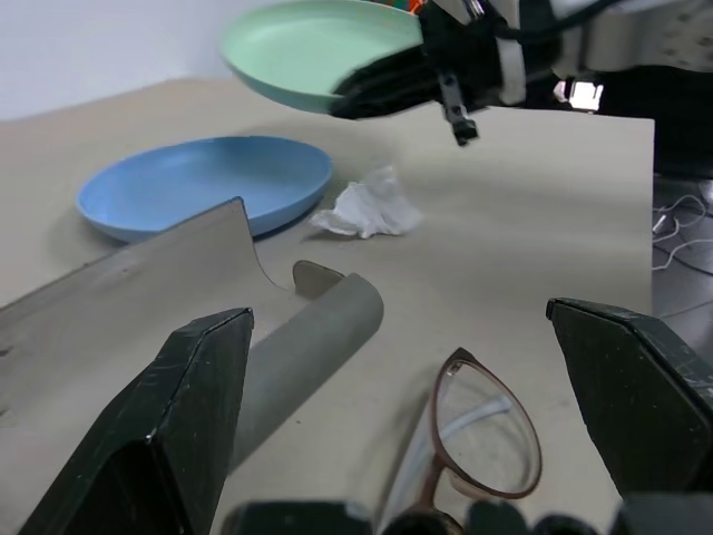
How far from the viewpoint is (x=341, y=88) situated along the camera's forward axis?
0.994 feet

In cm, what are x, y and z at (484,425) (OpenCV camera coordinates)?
(4.8, 5.9, 16.6)

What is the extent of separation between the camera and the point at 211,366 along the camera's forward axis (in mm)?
76

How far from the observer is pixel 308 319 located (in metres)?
0.179

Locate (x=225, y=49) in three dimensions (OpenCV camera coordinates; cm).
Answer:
(-10.2, -17.2, 33.7)

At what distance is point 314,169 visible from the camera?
1.169ft

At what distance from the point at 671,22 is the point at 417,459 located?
0.885 ft

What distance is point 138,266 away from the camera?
19.0cm

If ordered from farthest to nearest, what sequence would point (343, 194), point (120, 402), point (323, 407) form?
point (343, 194) → point (323, 407) → point (120, 402)

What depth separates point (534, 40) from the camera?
0.781 ft

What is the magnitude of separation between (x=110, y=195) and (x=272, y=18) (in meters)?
0.209

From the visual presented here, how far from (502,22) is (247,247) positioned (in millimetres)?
186

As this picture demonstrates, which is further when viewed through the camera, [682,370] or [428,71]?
[428,71]

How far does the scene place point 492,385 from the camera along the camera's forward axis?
18.1 centimetres

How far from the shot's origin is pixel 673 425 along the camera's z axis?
6.3 cm

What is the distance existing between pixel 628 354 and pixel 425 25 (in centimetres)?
24.8

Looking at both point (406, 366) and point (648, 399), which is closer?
point (648, 399)

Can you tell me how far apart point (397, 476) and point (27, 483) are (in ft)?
0.422

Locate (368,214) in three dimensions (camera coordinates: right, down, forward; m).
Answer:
(0.007, -0.038, 0.298)

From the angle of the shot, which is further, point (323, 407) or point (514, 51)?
point (514, 51)

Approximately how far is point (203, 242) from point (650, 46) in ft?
0.889

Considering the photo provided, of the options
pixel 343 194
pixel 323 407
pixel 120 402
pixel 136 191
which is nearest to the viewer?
pixel 120 402

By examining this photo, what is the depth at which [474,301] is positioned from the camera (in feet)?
0.765
